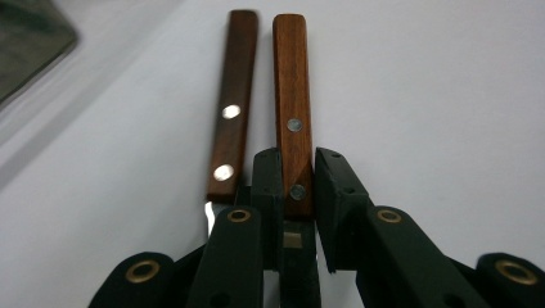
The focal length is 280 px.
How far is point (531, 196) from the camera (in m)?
0.115
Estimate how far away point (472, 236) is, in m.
0.108
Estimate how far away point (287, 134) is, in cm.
9.7
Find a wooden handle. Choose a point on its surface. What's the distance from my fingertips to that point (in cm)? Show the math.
Where the fingertips would meet: pixel (296, 172), depth: about 11.4 cm
Wooden handle: pixel (233, 105), depth: about 11.8 cm
Forward = object depth - fingertip depth = 11.8 - 11.4 = 0.4 cm
Right of the fingertips: about -2.6 cm
Down from the fingertips: about -2.8 cm
Distance = sqrt(forward^2 + right^2 + down^2) = sqrt(0.4^2 + (-2.6)^2 + (-2.8)^2) = 3.8 cm
